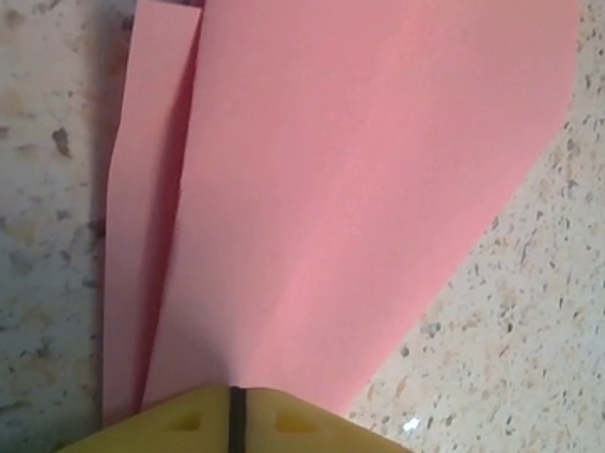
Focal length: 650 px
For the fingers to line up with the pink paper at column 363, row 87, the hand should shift 20 mm right.
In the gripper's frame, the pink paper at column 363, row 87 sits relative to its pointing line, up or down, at 40 mm up.
